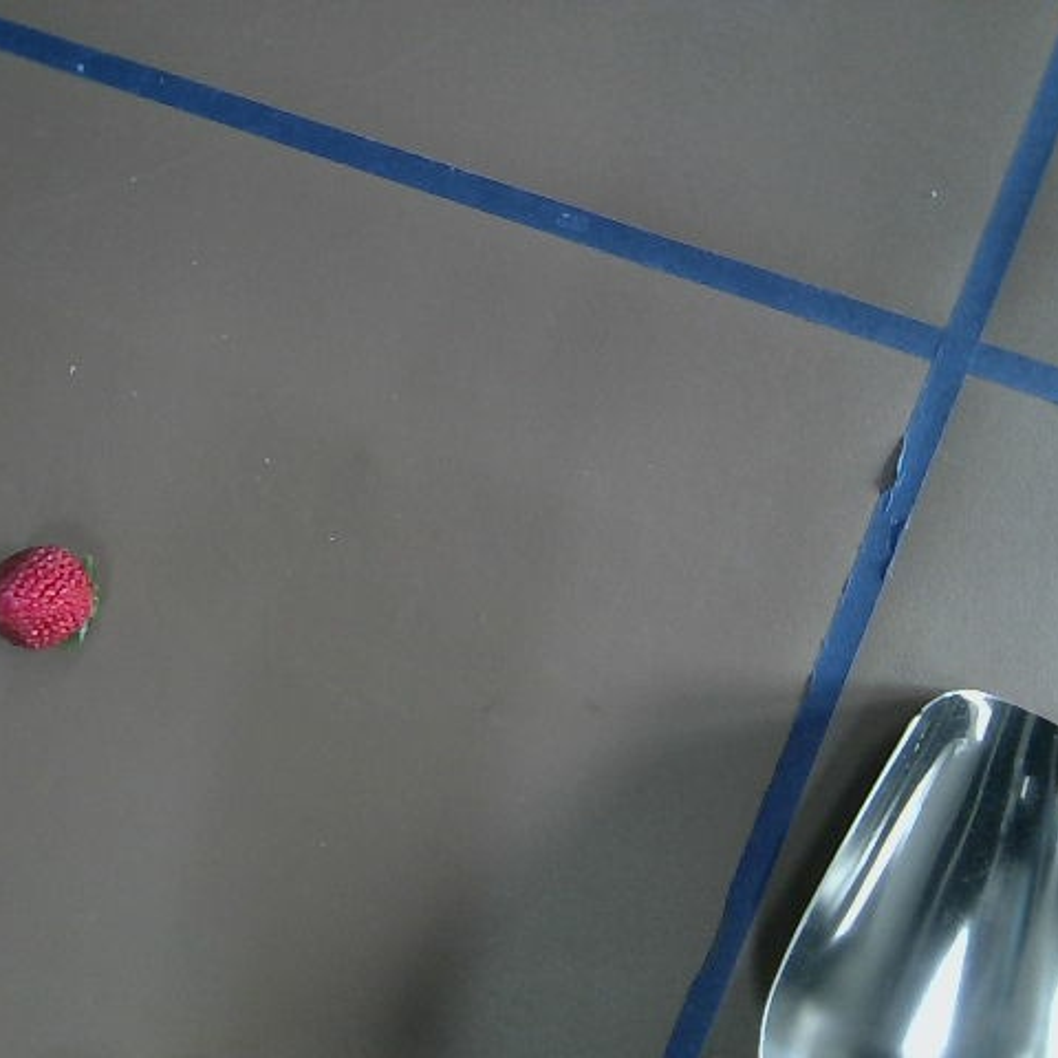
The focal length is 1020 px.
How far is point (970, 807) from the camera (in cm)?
28.7
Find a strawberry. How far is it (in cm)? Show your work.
Pixel: (42, 596)
Edge pixels: (32, 547), (51, 646)
Apparent span = sqrt((51 - 32)^2 + (646 - 547)^2) = 101 px
Real span: about 3.1 cm
Depth = focal length * real span / apparent span = 1020 * 3.1 / 101 = 31.3 cm
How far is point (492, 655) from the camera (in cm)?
31.7
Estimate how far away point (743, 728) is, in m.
0.31
